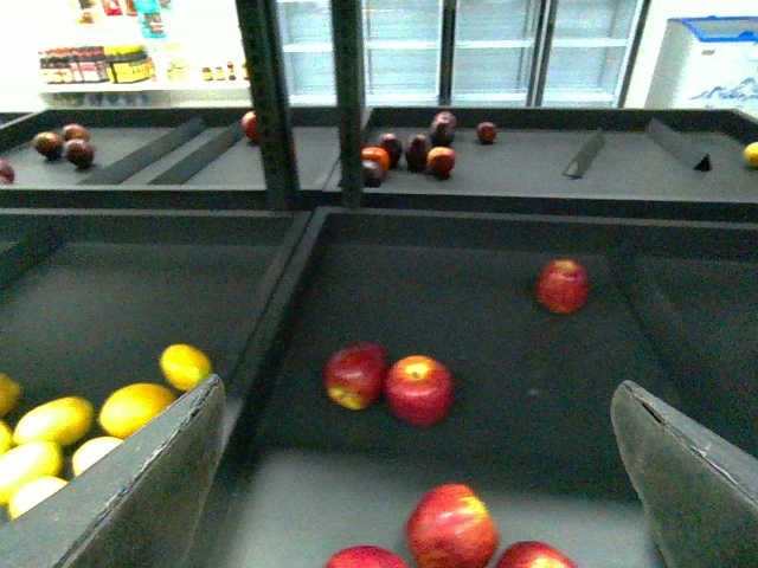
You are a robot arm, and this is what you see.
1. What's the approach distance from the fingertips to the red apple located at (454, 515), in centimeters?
About 19.4 centimeters.
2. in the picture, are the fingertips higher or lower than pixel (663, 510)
Higher.
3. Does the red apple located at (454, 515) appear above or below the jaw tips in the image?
Below.
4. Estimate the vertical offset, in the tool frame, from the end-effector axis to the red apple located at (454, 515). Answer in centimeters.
Down 32.7 centimeters.
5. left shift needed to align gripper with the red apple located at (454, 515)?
No.
